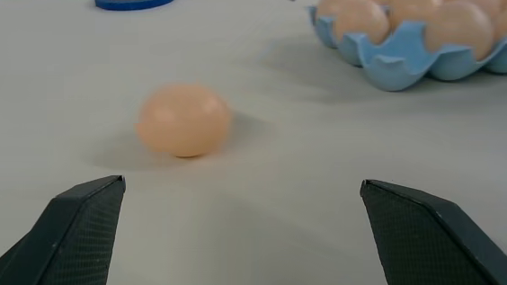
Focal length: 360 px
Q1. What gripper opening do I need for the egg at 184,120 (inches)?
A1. About 2.1 inches.

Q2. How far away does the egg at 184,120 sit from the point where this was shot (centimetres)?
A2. About 19.1 centimetres.

